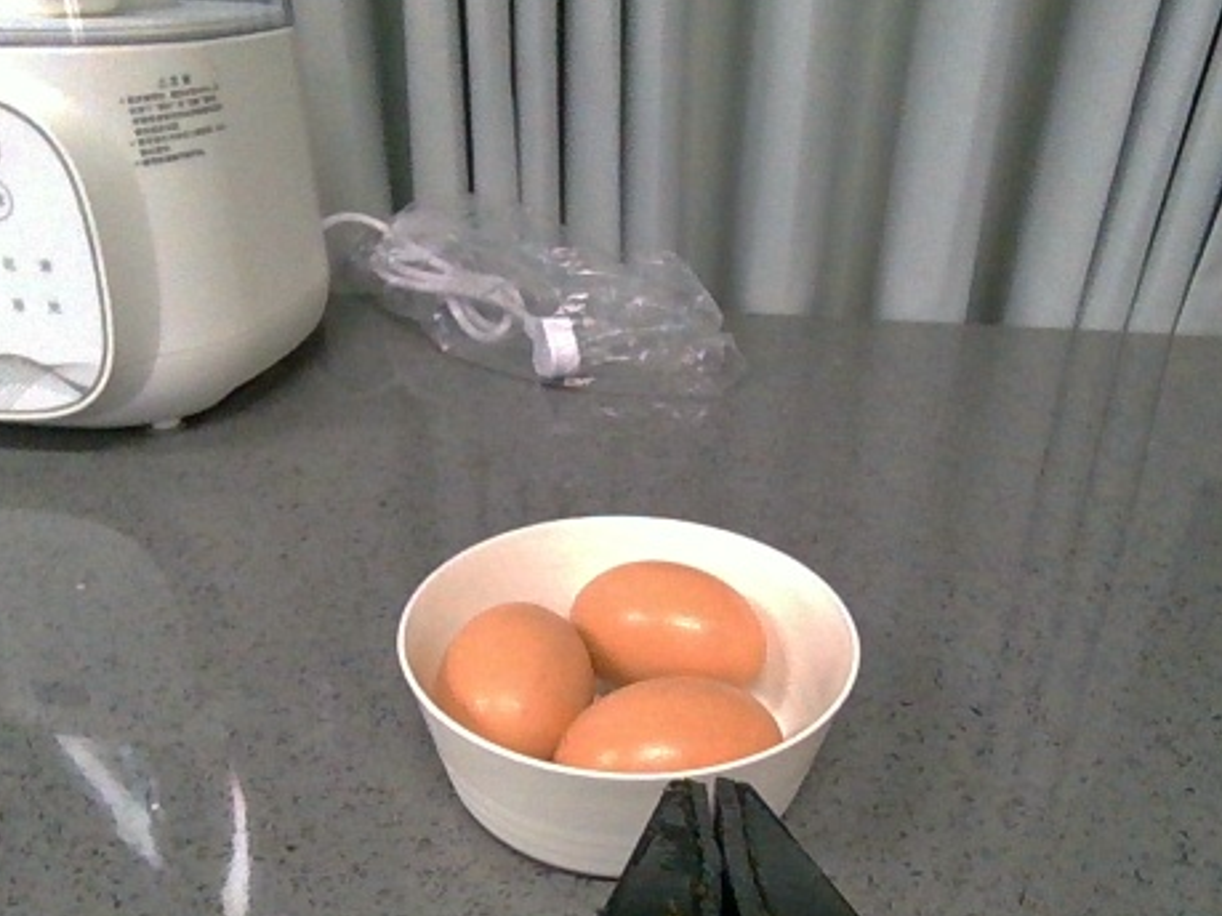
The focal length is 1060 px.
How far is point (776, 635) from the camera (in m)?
0.303
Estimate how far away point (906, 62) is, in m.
0.618
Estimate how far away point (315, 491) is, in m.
0.447
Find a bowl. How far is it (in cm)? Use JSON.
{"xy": [571, 816], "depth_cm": 23.8}
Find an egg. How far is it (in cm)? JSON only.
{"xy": [664, 722], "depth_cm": 24.6}
